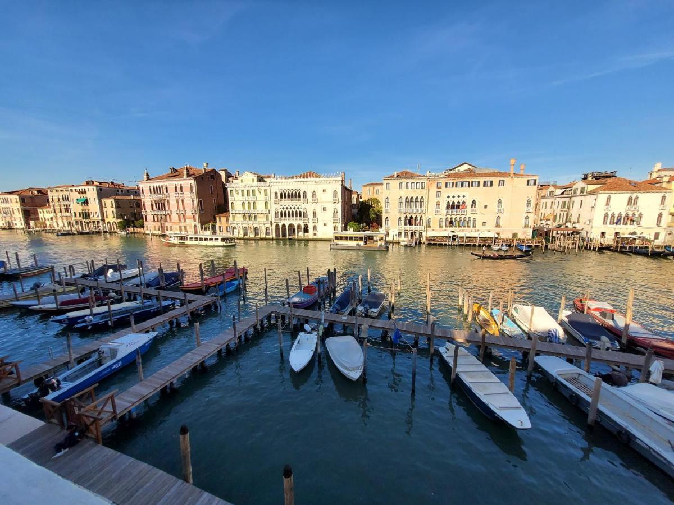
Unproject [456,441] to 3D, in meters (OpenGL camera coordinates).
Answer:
(4.03, -6.40, -9.82)

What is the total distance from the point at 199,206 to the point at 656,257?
8256 centimetres

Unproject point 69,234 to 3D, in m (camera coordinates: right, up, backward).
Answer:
(-72.63, 4.95, -79.00)

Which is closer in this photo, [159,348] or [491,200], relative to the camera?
[159,348]

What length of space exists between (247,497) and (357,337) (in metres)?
9.19

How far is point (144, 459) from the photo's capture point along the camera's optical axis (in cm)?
888

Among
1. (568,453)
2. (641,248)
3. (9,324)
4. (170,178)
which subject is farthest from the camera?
(170,178)

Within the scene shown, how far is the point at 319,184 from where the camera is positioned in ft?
198

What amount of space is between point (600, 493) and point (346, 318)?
11850mm

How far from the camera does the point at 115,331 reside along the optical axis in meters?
18.3

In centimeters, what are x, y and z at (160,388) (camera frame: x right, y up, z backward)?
(-671, -515, -1105)

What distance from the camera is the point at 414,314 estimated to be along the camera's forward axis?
66.8ft

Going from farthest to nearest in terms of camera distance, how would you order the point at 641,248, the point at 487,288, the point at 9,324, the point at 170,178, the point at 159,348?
the point at 170,178 > the point at 641,248 > the point at 487,288 > the point at 9,324 > the point at 159,348

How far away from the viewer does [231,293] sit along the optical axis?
2650cm

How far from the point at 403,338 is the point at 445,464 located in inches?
321

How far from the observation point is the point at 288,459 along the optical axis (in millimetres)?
8961

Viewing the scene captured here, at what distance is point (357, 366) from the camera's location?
12945mm

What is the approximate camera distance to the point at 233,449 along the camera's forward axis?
9.33 m

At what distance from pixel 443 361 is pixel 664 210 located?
186ft

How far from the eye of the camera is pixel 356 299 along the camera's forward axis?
21750 mm

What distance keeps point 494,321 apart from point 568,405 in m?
6.08

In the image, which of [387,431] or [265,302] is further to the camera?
[265,302]

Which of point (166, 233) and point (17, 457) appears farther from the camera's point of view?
point (166, 233)
